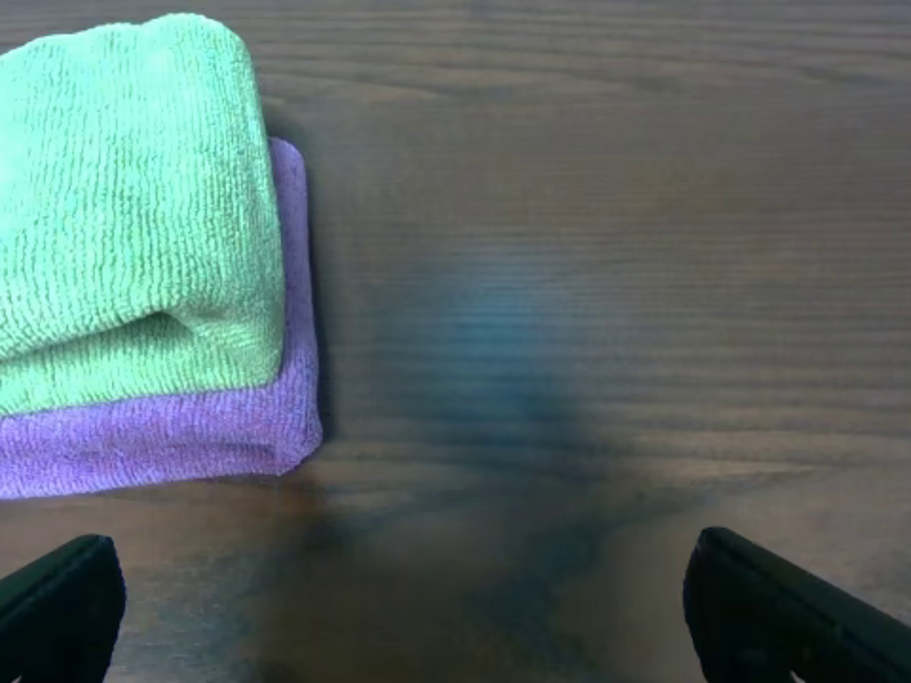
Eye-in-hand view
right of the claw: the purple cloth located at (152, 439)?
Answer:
no
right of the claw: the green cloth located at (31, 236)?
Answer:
no
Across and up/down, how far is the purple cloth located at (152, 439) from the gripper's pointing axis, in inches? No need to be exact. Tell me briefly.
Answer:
Shift 3 in to the left and 1 in down.
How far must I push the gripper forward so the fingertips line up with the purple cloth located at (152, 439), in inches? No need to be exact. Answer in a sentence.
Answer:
Counting only the direction the gripper points, the purple cloth located at (152, 439) is ahead of the jaw tips by 3 in.
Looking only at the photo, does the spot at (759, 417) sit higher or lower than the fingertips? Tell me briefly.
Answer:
The spot at (759, 417) is higher in the photo.
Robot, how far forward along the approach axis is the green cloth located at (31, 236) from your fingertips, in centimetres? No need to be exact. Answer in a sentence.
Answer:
Ignoring sideways offset, the green cloth located at (31, 236) is ahead of the fingertips along the gripper's axis by 6 cm.
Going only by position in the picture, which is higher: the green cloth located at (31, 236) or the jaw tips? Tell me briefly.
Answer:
In the picture, the green cloth located at (31, 236) appears higher than the jaw tips.
